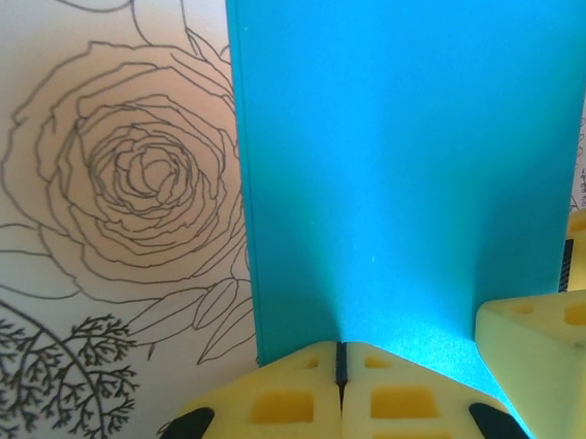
the move, not forward, that aims the claw at the teal paper at <409, 99>? 14 millimetres to the right and 57 millimetres up in the gripper's frame.
How far ahead of your fingertips is the teal paper at <409, 99>, counting only the way the gripper faces? Something like 16 millimetres.
